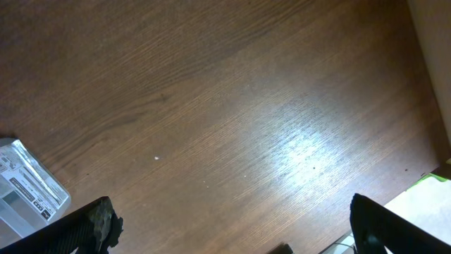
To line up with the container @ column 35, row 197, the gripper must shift left.
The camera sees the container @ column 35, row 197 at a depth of 242 mm.
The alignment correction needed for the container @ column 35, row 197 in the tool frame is 202 mm left and 99 mm down.
